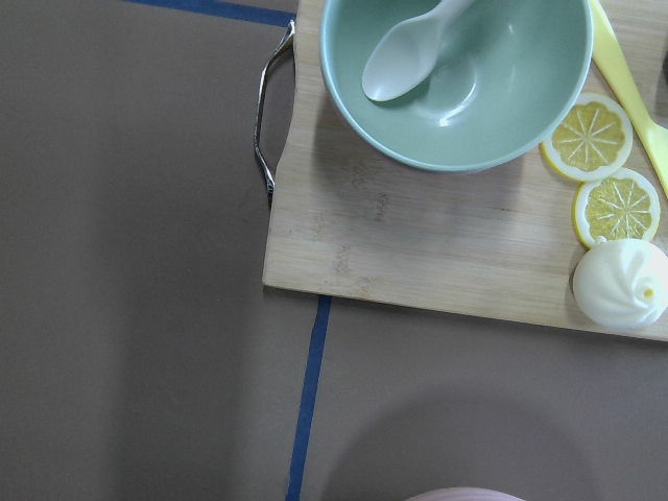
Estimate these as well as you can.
The range from the camera to the spot at pixel (567, 150) is 12.4 inches.
The camera is separated from the spot at pixel (55, 200) by 12.8 inches.
The estimated depth of the spot at pixel (371, 421) from the camera is 13.2 inches.
In the depth comparison of the spot at pixel (652, 100) and the spot at pixel (392, 136), the closer one is the spot at pixel (392, 136).
Relative to the camera, the spot at pixel (294, 109) sits at a depth of 12.3 inches.
The camera is separated from the spot at pixel (150, 27) by 12.5 inches.
